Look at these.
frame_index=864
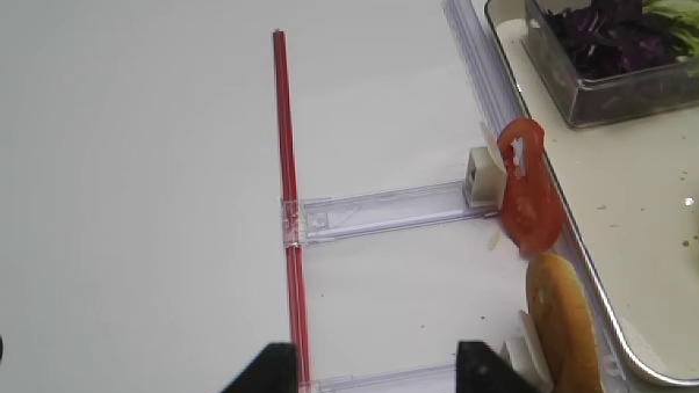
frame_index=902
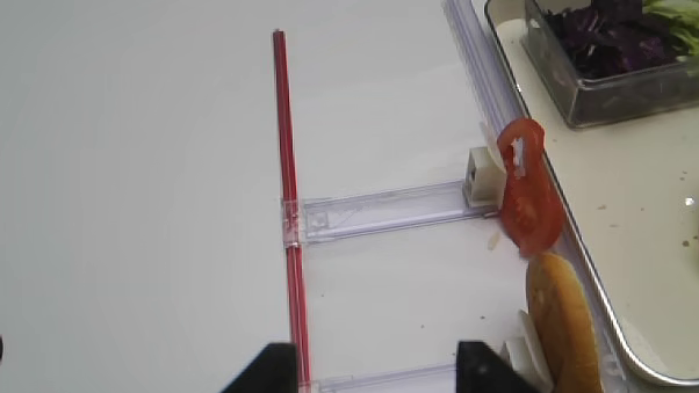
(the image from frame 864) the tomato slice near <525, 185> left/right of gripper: Right.
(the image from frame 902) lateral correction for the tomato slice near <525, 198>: Right: 10.3 cm.
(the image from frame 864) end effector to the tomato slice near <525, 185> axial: 26.5 cm.
